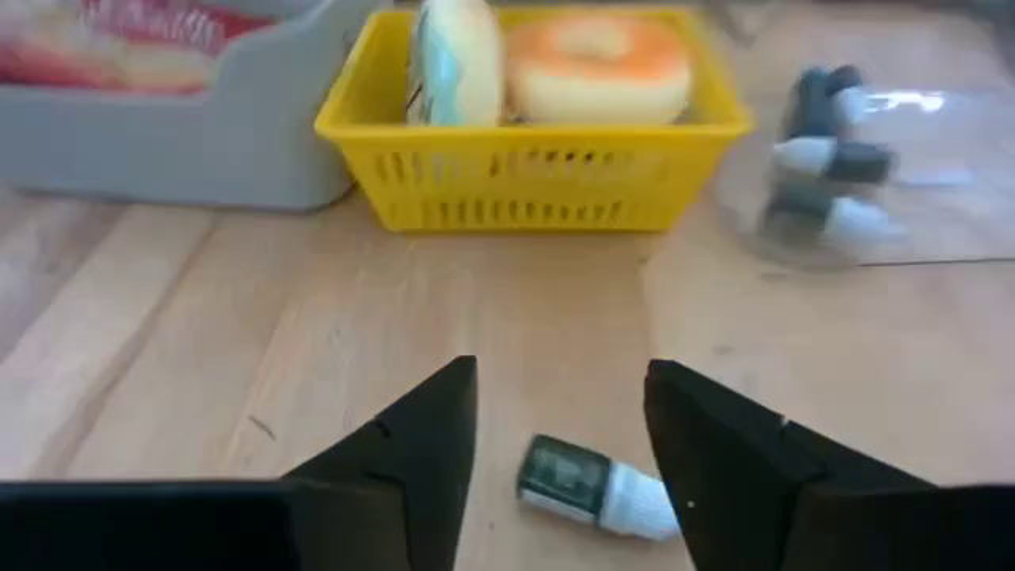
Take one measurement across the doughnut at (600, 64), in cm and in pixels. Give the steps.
True size: about 7.3 cm
Edges: (508, 67), (690, 67)
Size in the image = 690 - 508 = 182 px
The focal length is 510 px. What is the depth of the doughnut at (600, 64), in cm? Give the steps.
Depth = focal length * true size / size in the image = 510 * 7.3 / 182 = 20.5 cm
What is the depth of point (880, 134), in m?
0.276
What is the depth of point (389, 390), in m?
0.173
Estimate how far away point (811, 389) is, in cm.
17.1
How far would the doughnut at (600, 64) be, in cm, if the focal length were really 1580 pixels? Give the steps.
Depth = focal length * true size / size in the image = 1580 * 7.3 / 182 = 63.4 cm
